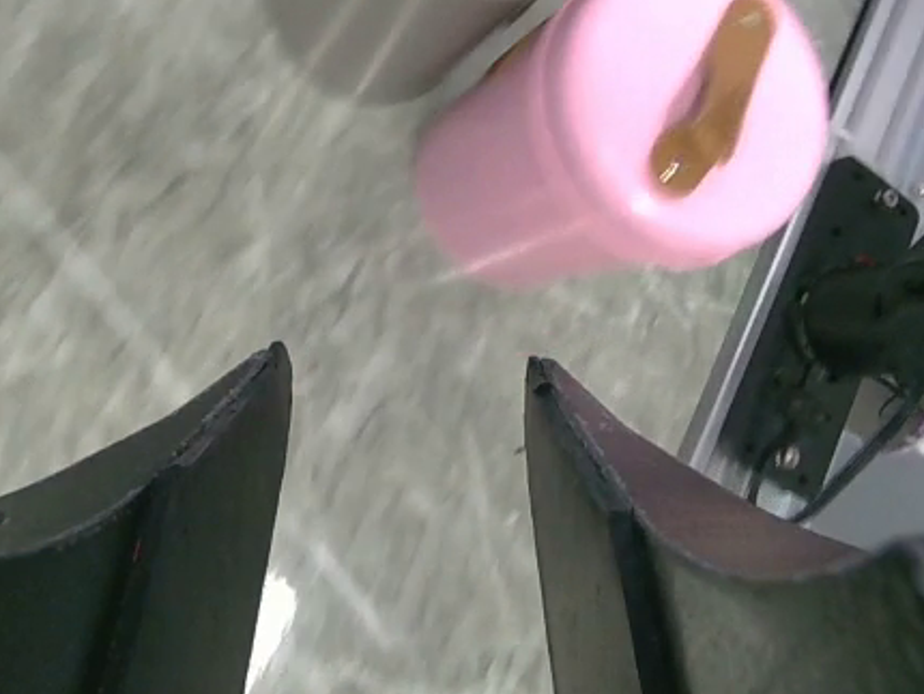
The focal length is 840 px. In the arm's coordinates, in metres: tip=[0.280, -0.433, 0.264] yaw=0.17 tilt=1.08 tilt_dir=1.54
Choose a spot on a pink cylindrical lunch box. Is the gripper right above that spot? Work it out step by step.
Pink cylindrical lunch box: at (654, 127)
Spot straight below the gripper: (235, 390)
Gap right in the image ≈ 0.110 m
Gap up in the image ≈ 0.085 m
Image right, in the arm's axes = (cos(yaw), sin(yaw)) = (cos(0.17), sin(0.17)) = (0.986, 0.169)
Image up, in the arm's axes = (-sin(yaw), cos(yaw)) = (-0.169, 0.986)
Move = gap right × image right + gap up × image up = 0.110 × (0.986, 0.169) + 0.085 × (-0.169, 0.986) = (0.094, 0.102) m
Goal = tip + move = (0.280, -0.433) + (0.094, 0.102) = (0.374, -0.331) m
Length of the move = √(0.094² + 0.102²) = 0.139 m
Lined up (within 0.02 m)? 0.139 ≥ 0.02, so no
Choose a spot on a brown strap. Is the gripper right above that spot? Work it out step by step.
Brown strap: at (693, 147)
Spot straight below the gripper: (235, 390)
Gap right in the image ≈ 0.119 m
Gap up in the image ≈ 0.077 m
Image right, in the arm's axes = (cos(yaw), sin(yaw)) = (cos(0.17), sin(0.17)) = (0.986, 0.169)
Image up, in the arm's axes = (-sin(yaw), cos(yaw)) = (-0.169, 0.986)
Move = gap right × image right + gap up × image up = 0.119 × (0.986, 0.169) + 0.077 × (-0.169, 0.986) = (0.104, 0.096) m
Goal = tip + move = (0.280, -0.433) + (0.104, 0.096) = (0.384, -0.337) m
Length of the move = √(0.104² + 0.096²) = 0.142 m
Lined up (within 0.02 m)? 0.142 ≥ 0.02, so no
